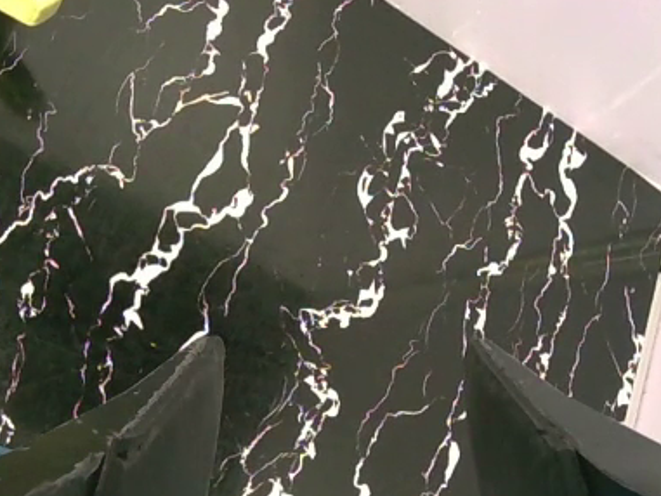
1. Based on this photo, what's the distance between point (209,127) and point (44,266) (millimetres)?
127
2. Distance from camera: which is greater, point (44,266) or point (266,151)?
point (266,151)
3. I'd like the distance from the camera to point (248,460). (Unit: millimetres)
405
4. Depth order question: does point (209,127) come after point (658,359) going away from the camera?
no
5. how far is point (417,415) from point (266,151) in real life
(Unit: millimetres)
202
